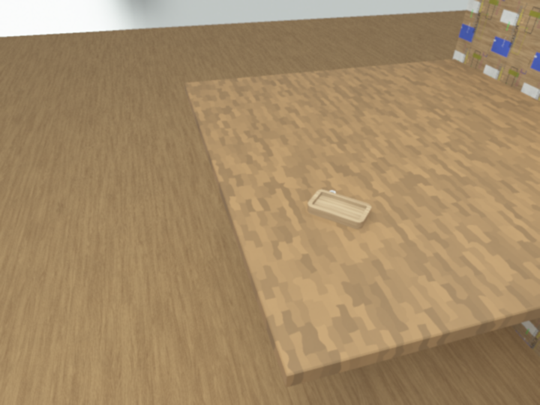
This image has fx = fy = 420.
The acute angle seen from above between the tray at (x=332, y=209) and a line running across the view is 29°.
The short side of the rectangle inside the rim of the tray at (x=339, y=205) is 5cm.
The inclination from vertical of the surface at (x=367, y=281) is 90°.
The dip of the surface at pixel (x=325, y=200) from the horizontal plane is 1°.
